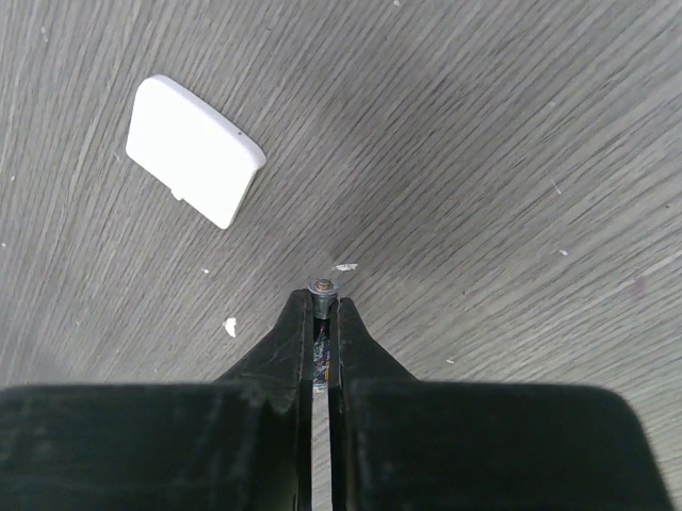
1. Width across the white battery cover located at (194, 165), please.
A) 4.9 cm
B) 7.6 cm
A) 4.9 cm
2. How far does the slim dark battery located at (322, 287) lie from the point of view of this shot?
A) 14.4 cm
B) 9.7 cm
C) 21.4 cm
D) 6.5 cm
A) 14.4 cm
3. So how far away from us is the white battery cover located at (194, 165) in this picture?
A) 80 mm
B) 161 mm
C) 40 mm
B) 161 mm
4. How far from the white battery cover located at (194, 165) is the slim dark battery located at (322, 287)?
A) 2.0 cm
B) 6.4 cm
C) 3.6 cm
B) 6.4 cm
